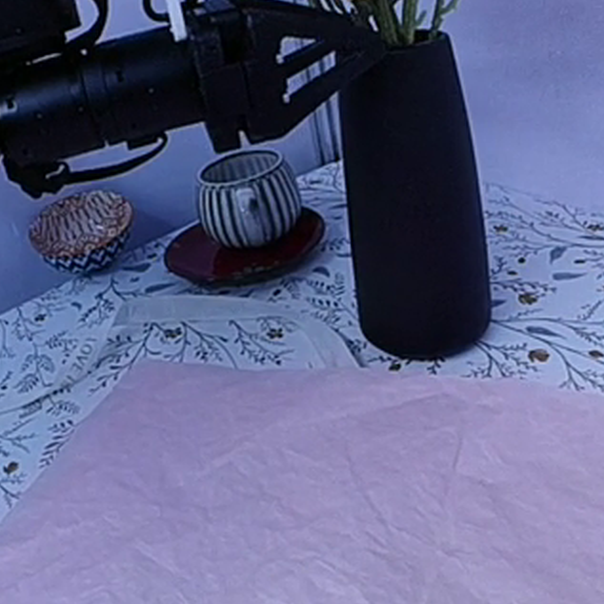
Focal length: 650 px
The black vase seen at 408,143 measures 84 mm across.
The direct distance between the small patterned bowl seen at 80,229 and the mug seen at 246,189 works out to 235 mm.
